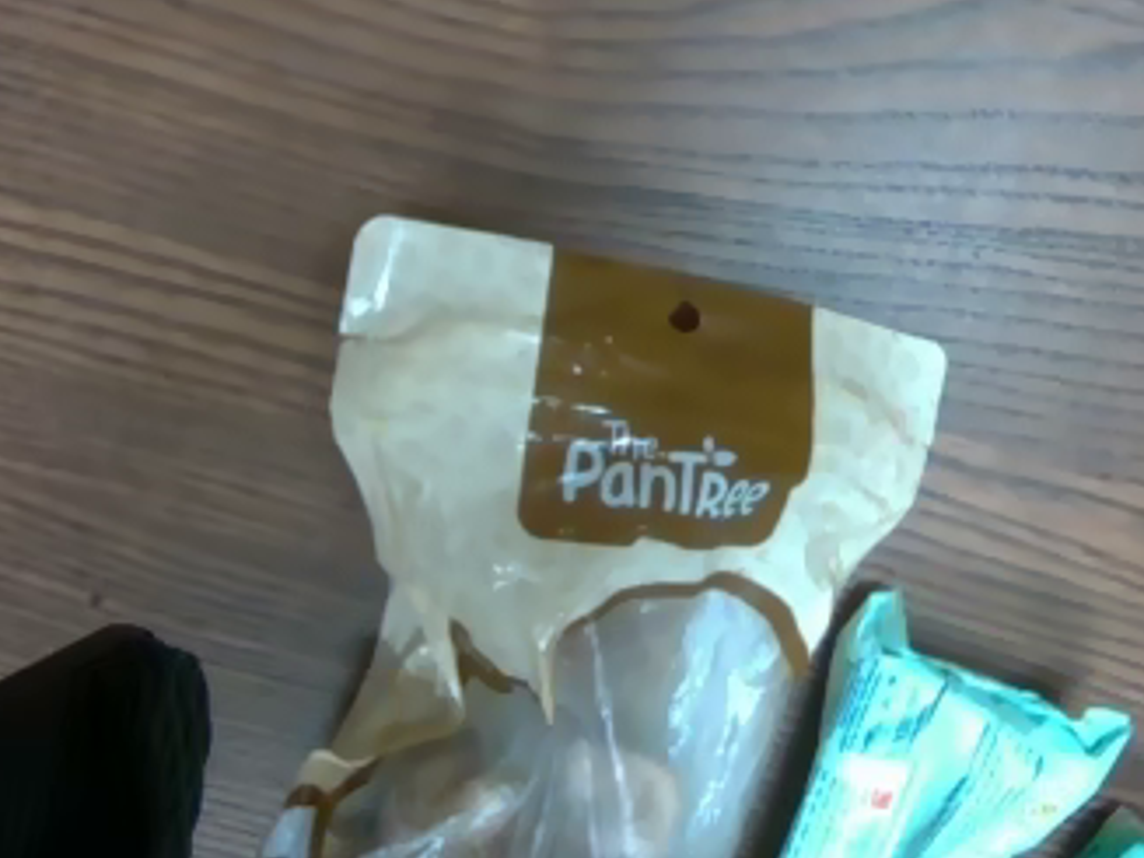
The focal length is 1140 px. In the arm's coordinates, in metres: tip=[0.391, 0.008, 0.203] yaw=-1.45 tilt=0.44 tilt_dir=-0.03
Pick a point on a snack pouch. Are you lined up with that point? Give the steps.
Snack pouch: at (634, 436)
Where the gripper would land: (671, 432)
Error right in the picture ≈ -0.008 m
Error up in the picture ≈ -0.001 m
Picture right, in the arm's axes = (cos(yaw), sin(yaw)) = (cos(-1.45), sin(-1.45)) = (0.121, -0.993)
Picture up, in the arm's axes = (-sin(yaw), cos(yaw)) = (0.993, 0.121)
Move = error right × picture right + error up × picture up = -0.008 × (0.121, -0.993) + (-0.001) × (0.993, 0.121) = (-0.002, 0.008) m
Goal = tip + move = (0.391, 0.008) + (-0.002, 0.008) = (0.389, 0.016) m
Length of the move = √((-0.002)² + 0.008²) = 0.008 m
Lined up (within 0.02 m)? 0.008 < 0.02, so yes
